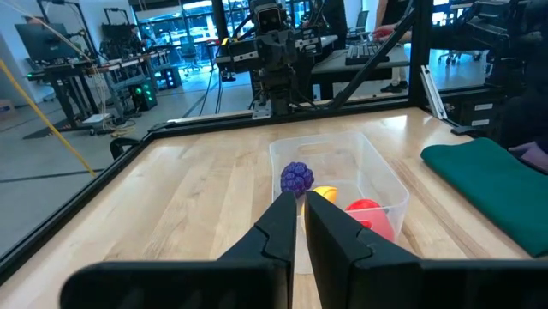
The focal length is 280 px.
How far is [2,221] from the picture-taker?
7.049ft

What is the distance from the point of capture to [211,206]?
1.425ft

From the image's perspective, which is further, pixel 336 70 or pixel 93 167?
pixel 93 167

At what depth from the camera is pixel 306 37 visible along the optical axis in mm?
562

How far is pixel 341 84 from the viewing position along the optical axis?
3.611ft

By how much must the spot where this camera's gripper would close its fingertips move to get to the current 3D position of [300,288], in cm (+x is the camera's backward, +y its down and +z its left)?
(-16.9, 11.3, -1.5)

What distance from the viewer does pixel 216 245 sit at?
35.3 cm

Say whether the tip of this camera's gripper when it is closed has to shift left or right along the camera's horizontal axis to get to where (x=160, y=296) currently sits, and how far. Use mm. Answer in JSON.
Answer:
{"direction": "left", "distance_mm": 25}

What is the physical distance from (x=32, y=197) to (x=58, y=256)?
9.195 ft

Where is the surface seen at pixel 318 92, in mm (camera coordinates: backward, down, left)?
(-1126, -263, -169)

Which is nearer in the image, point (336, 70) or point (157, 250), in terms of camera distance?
point (157, 250)

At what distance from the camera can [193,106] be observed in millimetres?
4466

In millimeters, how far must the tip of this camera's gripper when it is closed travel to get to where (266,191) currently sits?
347

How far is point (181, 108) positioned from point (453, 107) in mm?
4332

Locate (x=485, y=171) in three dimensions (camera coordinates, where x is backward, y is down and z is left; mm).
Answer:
(-398, 20, -303)

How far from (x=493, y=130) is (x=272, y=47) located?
2.183ft

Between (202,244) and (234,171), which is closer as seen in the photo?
(202,244)

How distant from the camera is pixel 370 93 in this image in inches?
40.31

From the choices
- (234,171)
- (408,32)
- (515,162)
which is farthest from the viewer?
(408,32)

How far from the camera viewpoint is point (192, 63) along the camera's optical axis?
4883 mm

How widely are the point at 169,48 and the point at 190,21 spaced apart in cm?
57.5

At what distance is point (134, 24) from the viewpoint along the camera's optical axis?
4.49 metres

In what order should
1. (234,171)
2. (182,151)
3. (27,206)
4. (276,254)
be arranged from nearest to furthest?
1. (276,254)
2. (234,171)
3. (182,151)
4. (27,206)

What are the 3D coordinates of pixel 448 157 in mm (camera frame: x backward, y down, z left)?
(-444, 0, -278)

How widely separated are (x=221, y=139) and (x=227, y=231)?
359mm

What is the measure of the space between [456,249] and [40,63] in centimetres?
484.3

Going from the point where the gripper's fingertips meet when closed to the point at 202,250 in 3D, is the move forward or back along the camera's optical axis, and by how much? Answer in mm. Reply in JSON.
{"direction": "forward", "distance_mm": 238}
